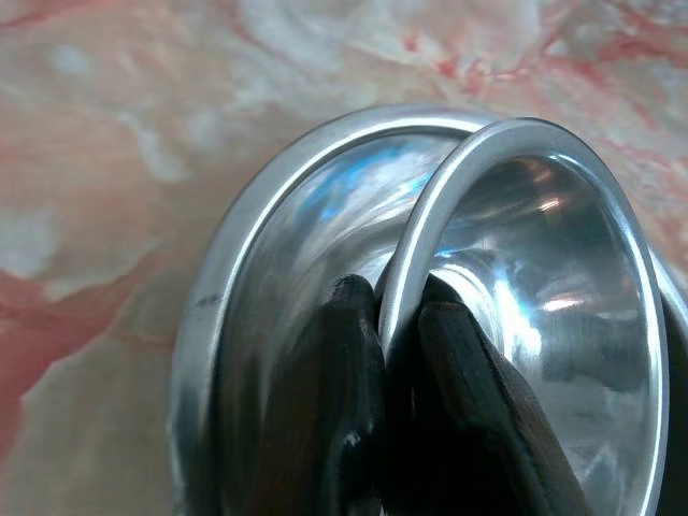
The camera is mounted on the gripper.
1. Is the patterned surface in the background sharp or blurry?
Blurry
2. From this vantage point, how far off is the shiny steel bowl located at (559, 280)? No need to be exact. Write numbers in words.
fourteen centimetres
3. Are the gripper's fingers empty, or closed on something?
Closed on a bowl's rim
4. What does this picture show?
Black gripper fingers pinch the rim of a shiny metal bowl, with another metal bowl behind it, above a marbled pink and beige surface.
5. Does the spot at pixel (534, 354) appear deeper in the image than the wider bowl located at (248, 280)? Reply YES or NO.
YES
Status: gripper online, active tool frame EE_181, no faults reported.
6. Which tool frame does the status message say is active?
EE_181
